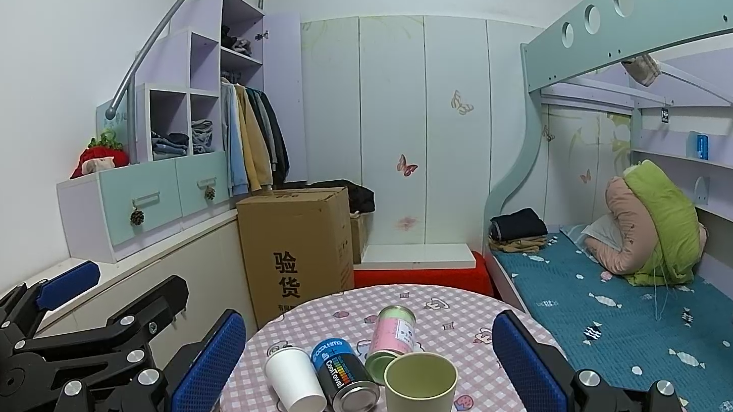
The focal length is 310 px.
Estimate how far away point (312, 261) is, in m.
1.29
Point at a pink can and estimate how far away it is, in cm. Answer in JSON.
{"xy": [393, 336], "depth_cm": 43.4}
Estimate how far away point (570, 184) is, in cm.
170.2
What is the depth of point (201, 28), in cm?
120.9
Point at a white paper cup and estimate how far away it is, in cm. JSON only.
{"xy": [290, 372], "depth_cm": 37.1}
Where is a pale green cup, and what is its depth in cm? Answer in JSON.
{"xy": [421, 381], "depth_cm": 33.6}
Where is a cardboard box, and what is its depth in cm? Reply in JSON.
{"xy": [360, 222], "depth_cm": 172.6}
